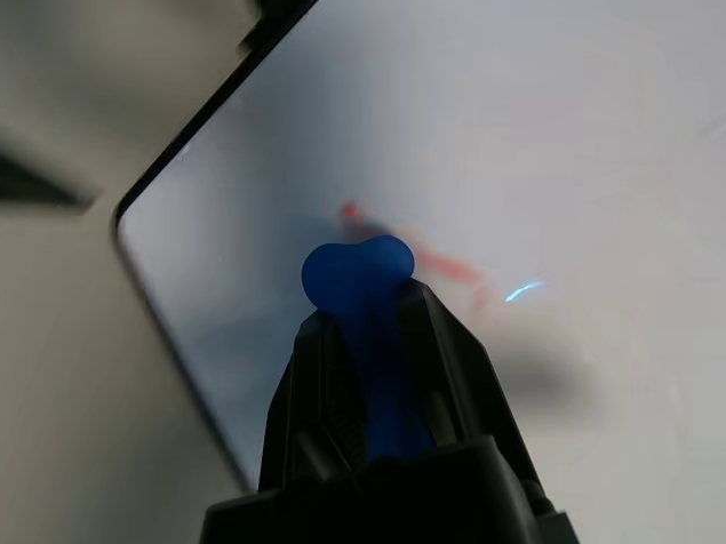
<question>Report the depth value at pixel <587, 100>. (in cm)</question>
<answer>11.2 cm, roughly.</answer>
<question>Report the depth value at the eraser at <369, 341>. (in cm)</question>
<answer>12.1 cm, roughly.</answer>
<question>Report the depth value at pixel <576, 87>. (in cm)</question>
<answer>11.2 cm, roughly.</answer>
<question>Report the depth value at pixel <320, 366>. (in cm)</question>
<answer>10.1 cm, roughly.</answer>
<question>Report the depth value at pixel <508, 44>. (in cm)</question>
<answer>11.5 cm, roughly.</answer>
